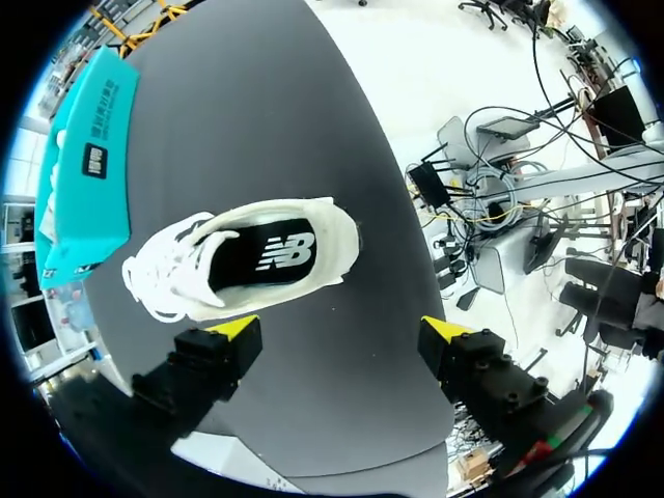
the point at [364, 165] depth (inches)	9.3
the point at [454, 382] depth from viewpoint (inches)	2.6
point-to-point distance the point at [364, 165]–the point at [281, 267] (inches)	5.7
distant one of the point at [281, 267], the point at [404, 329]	point at [404, 329]
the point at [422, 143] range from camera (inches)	34.7
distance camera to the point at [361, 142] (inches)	9.3
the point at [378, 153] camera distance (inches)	9.3
